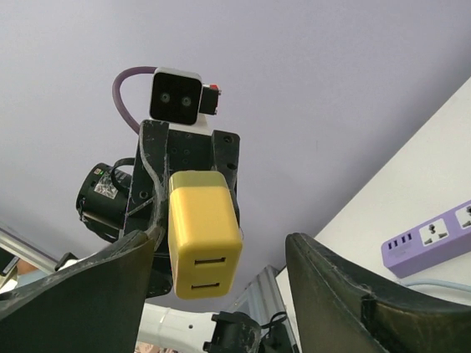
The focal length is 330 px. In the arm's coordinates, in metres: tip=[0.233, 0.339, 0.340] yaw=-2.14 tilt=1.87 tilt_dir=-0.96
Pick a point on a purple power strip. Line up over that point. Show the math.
Purple power strip: at (452, 234)
Where the gripper would land: (218, 239)
Gap right in the picture: about 0.087 m
Gap up in the picture: about 0.228 m
Picture right, in the arm's axes = (cos(yaw), sin(yaw)) = (cos(-2.14), sin(-2.14)) = (-0.539, -0.842)
Picture up, in the arm's axes = (-sin(yaw), cos(yaw)) = (0.842, -0.539)
Move = gap right * picture right + gap up * picture up = 0.087 * (-0.539, -0.842) + 0.228 * (0.842, -0.539) = (0.145, -0.196) m
New position = tip + move = (0.233, 0.339) + (0.145, -0.196) = (0.378, 0.143) m
Distance to move = sqrt(0.145^2 + (-0.196)^2) = 0.244 m
Lined up before moving (within 0.02 m)? 0.244 >= 0.02, so no
